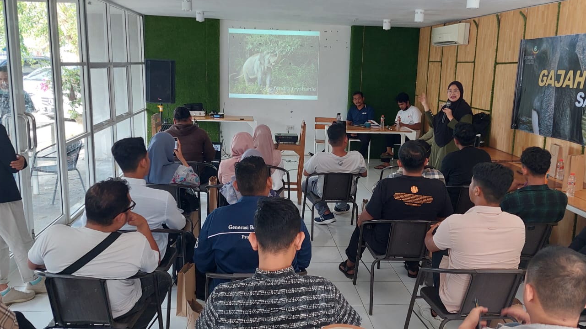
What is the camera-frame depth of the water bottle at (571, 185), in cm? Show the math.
Edge pixels: (572, 172), (569, 197)
True span across the line of sight ≈ 19.4 cm
Apparent span = √((572 - 569)² + (197 - 172)²) = 25 px
Focal length ≈ 460 px
Distance from the camera = focal length · true span / apparent span = 460 · 19.4 / 25 = 357.0 cm
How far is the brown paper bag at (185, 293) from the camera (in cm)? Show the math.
Edge pixels: (187, 263), (186, 316)
True span across the line of sight ≈ 26.0 cm
Apparent span = √((187 - 186)² + (316 - 263)²) = 53 px
Distance from the camera = focal length · true span / apparent span = 460 · 26.0 / 53 = 225.7 cm
